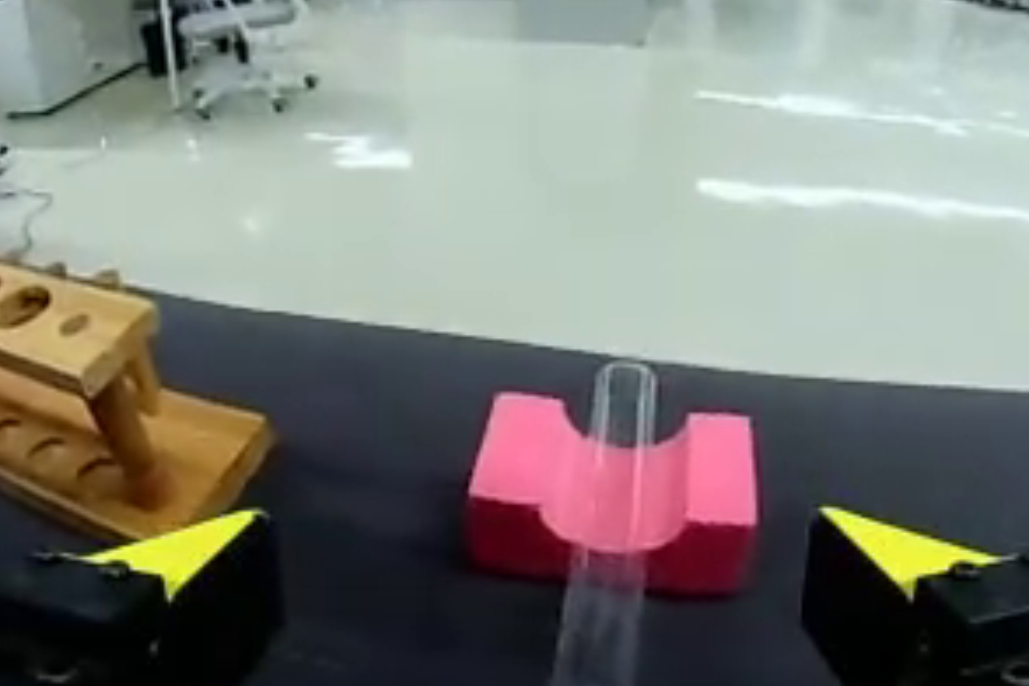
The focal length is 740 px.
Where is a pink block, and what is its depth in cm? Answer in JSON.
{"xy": [533, 512], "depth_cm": 19.4}
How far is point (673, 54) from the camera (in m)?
3.550
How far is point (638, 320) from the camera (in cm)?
170.4
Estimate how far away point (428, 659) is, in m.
0.183
